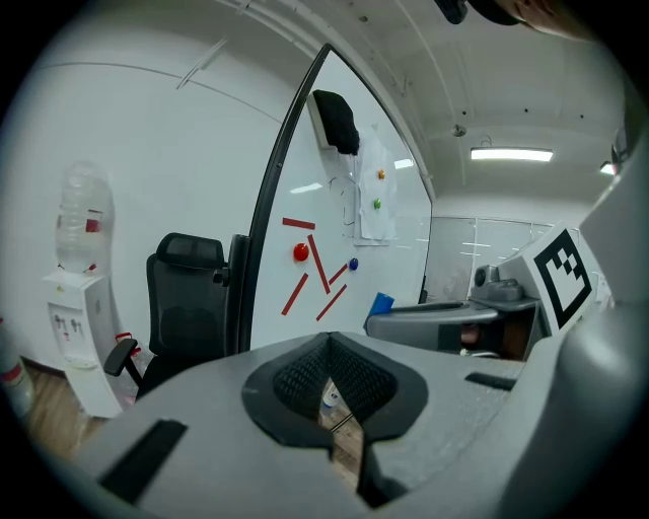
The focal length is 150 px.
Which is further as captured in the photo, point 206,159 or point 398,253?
point 398,253

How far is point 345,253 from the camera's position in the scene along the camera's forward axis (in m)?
0.335

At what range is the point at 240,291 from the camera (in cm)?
18.3

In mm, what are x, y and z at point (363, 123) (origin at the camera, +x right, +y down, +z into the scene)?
(103, -367, 329)

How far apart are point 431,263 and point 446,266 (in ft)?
0.925

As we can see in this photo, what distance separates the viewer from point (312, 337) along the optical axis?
10.0 cm

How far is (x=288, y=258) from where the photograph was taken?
23.9cm

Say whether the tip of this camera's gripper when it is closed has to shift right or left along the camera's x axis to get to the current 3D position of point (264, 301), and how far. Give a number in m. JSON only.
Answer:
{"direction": "left", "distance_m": 0.100}

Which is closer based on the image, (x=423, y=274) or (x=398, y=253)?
(x=398, y=253)

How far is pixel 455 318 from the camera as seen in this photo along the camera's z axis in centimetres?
8.1

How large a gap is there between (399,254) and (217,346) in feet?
2.016

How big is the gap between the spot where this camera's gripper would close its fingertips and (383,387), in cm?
5.9

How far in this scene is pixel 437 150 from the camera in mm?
2093

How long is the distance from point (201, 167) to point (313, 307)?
0.284 meters

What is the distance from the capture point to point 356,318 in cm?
40.6

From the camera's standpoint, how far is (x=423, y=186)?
80.4cm

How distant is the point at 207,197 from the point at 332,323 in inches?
13.00

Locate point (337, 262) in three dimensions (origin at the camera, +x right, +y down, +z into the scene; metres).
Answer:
(0.024, 0.008, 0.319)

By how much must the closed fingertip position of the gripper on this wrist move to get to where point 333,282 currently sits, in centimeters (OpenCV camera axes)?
(0.8, -0.3, 20.8)

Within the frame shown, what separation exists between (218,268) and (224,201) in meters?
0.084

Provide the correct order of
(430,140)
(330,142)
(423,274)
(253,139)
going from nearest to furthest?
(253,139)
(330,142)
(423,274)
(430,140)

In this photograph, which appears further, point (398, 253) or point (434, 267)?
point (434, 267)

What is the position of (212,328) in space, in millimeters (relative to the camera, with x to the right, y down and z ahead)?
(-151, 95, 167)

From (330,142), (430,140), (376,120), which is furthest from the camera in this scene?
(430,140)

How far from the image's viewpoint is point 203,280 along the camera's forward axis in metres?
0.159

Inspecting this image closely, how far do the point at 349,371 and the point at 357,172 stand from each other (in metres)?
0.371

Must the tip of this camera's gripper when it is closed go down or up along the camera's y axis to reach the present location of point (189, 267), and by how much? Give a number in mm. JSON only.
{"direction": "up", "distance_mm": 43}
